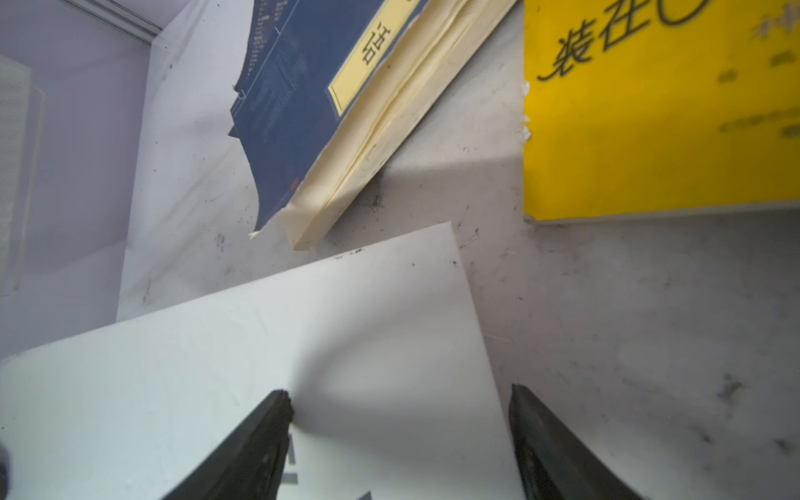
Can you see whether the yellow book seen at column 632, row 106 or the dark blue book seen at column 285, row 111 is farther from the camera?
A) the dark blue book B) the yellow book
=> A
